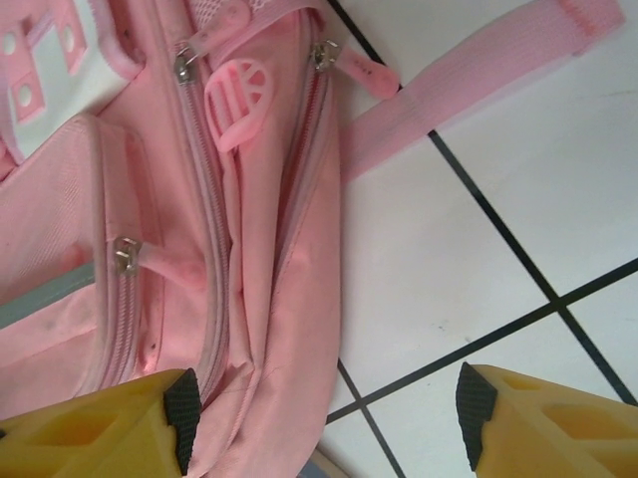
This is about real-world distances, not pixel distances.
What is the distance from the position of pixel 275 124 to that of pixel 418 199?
2.79 inches

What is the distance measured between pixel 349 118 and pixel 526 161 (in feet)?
0.271

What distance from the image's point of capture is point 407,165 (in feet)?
0.588

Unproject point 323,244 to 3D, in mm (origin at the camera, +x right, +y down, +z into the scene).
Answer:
(2, 1, 181)

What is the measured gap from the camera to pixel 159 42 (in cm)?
18.6

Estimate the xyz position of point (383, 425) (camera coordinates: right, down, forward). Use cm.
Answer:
(3.1, 8.7, 18.7)

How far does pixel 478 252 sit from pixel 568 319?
41 millimetres

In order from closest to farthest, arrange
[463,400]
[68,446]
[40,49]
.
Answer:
[68,446]
[463,400]
[40,49]

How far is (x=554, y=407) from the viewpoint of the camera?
0.226 ft

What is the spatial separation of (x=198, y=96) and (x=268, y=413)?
0.484 feet

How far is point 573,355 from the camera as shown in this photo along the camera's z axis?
0.148 m

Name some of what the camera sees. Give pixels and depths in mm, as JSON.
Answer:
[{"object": "pink strap", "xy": [469, 85], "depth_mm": 165}]

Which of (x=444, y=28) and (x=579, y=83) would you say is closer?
(x=579, y=83)

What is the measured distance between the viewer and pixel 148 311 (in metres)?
0.174

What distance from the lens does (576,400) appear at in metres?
0.070

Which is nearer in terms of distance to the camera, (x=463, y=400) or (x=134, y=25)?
(x=463, y=400)

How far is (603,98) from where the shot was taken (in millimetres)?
142

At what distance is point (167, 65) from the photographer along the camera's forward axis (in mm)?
183
